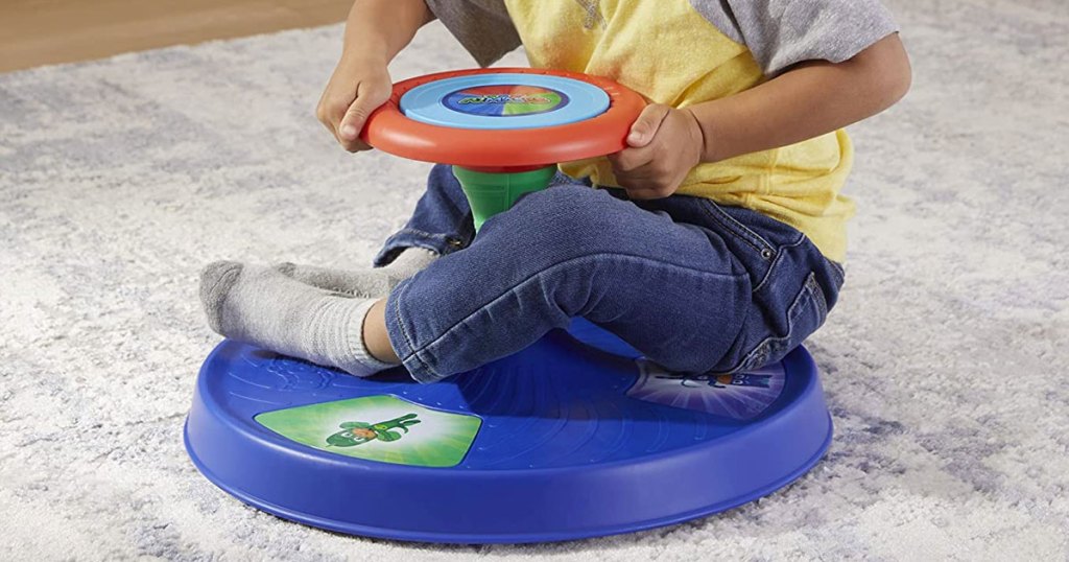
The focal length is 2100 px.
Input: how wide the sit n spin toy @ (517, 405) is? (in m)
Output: 0.42 m
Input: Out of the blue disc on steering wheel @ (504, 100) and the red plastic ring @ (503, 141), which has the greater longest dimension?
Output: the red plastic ring
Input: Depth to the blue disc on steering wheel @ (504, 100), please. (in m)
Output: 1.47 m
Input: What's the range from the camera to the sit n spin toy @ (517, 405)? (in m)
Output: 1.44 m
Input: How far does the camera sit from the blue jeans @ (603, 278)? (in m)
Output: 1.39 m
